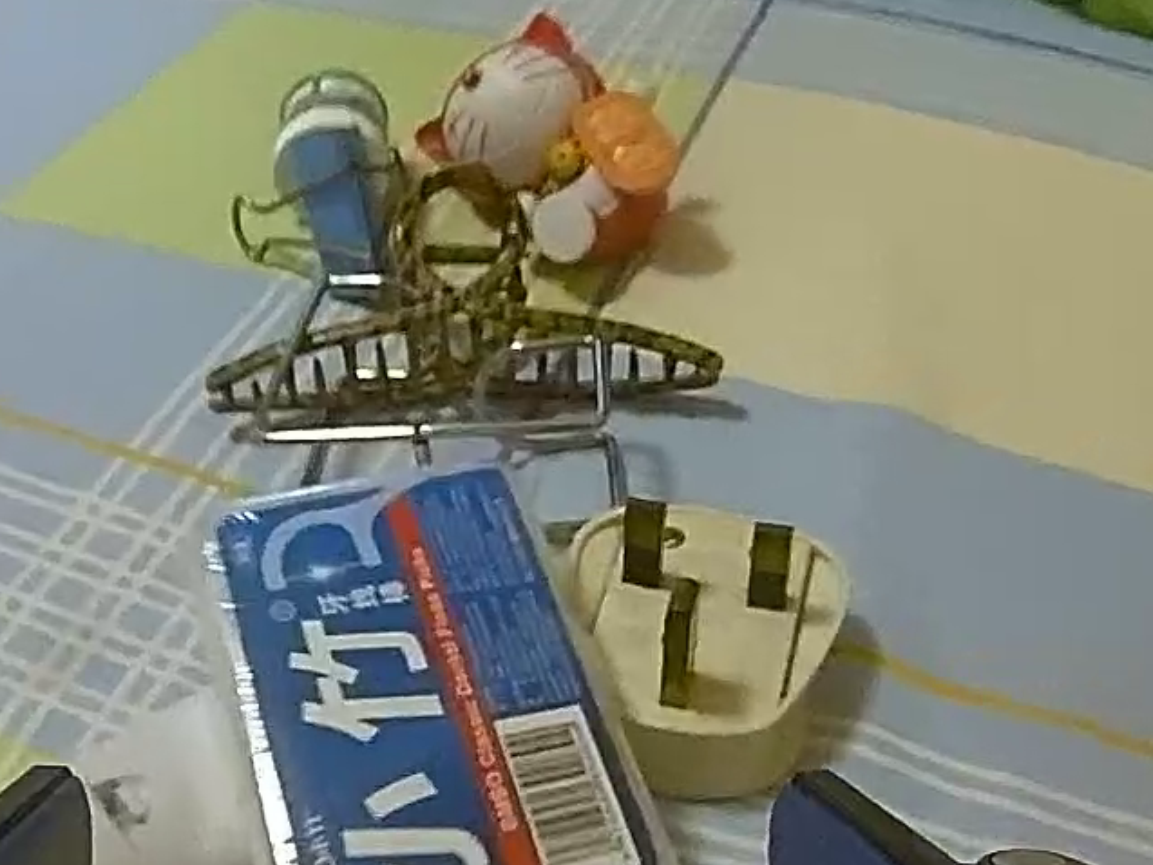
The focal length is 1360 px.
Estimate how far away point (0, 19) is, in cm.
48.2
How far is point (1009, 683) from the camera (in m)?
0.229
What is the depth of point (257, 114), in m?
0.407
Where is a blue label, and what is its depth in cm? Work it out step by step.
Location: (447, 762)
Edges: (268, 740), (580, 661)
Size in pixels = sqrt((580 - 268)^2 + (740 - 661)^2) = 322 px
True size ≈ 4.7 cm
Distance from the camera = focal length * true size / size in pixels = 1360 * 4.7 / 322 = 19.9 cm
